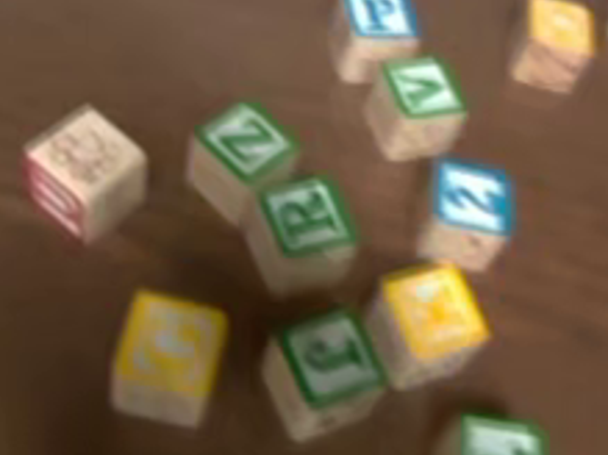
<question>Calculate the distance from pixel 267,51 to pixel 159,276. Measure in m.</question>
<answer>0.123</answer>
<question>Give me the depth of pixel 495,117. Measure in m.</question>
<answer>0.413</answer>
<question>pixel 559,65 further from lens than pixel 101,273</question>
<answer>yes</answer>
<question>Any idea how far pixel 559,65 is from pixel 495,117? Measure in m.</question>
<answer>0.039</answer>
